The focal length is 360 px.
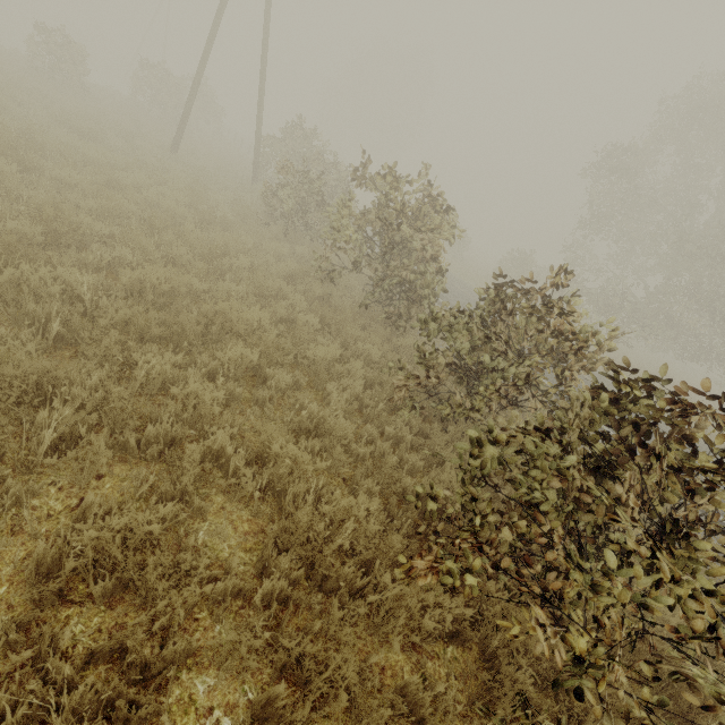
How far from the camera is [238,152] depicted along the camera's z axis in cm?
2538

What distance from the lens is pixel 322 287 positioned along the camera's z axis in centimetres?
858

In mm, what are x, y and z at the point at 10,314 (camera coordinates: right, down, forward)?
(-3912, -535, 4031)

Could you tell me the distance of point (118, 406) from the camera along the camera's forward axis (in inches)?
130

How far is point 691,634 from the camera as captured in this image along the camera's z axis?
2021 mm

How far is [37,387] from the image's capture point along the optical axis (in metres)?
3.36

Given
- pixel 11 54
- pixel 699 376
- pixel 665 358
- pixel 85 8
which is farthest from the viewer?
pixel 85 8

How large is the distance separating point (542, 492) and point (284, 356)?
3.76 meters

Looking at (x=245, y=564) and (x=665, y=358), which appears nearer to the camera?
(x=245, y=564)

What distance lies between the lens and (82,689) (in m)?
1.85

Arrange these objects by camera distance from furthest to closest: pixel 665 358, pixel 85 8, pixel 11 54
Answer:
pixel 85 8 > pixel 665 358 > pixel 11 54

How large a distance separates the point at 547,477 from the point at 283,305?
516 cm

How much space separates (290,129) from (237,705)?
19555mm

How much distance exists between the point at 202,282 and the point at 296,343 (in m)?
2.22

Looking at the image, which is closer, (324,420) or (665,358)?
(324,420)

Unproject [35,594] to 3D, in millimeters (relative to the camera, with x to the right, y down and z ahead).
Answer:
(-1926, 1365, 2137)

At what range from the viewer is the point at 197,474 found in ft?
10.8

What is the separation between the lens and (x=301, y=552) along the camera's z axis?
278 centimetres

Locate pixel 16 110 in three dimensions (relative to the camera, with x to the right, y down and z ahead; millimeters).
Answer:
(-9912, -7219, 10383)

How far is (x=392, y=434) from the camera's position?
527 cm

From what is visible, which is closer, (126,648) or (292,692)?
(126,648)
